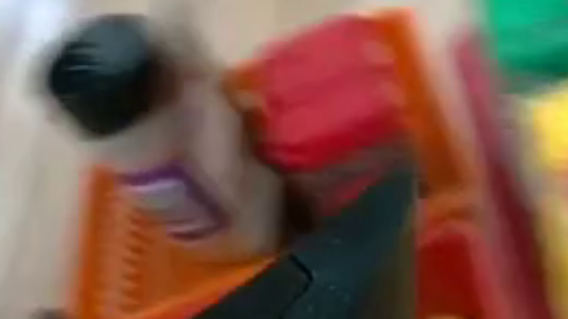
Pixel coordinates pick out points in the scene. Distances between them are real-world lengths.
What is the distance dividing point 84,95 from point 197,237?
0.244ft

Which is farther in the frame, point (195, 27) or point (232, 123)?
point (195, 27)

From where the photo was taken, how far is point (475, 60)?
0.26 m

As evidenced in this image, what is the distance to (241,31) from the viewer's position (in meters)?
0.44

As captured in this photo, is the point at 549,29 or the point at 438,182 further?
the point at 438,182

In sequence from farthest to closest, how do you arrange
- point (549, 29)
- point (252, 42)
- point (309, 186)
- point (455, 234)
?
point (252, 42)
point (309, 186)
point (455, 234)
point (549, 29)

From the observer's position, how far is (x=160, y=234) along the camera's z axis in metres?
0.32

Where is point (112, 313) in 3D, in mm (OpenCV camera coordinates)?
(-58, 53, 277)

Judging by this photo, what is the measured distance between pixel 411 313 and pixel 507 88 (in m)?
0.10

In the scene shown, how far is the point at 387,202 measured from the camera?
0.09 m

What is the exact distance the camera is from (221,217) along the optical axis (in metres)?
0.27

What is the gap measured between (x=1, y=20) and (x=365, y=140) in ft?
1.37

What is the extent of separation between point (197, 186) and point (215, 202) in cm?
1.2

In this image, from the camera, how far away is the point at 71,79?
0.27 m

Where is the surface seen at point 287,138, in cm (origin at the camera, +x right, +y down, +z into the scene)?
(0.2, -0.7, 24.5)

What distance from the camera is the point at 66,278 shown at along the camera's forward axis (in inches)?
14.54

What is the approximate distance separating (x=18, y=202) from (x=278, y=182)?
196mm

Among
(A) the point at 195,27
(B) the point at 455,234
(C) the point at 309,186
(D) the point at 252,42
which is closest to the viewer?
(B) the point at 455,234

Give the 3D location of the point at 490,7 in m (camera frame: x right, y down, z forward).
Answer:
(0.058, -0.042, 0.190)

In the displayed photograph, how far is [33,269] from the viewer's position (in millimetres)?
383

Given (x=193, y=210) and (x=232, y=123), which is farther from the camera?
(x=193, y=210)

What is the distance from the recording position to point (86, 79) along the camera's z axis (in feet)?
0.86
